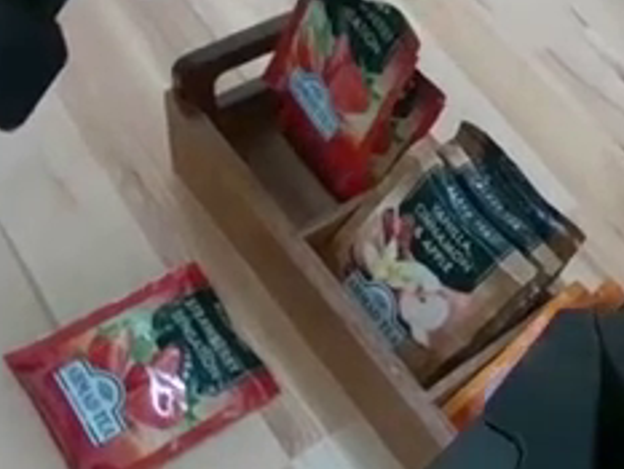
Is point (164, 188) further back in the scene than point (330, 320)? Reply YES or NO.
YES
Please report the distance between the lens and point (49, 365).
13.7 inches
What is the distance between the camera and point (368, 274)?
13.1 inches
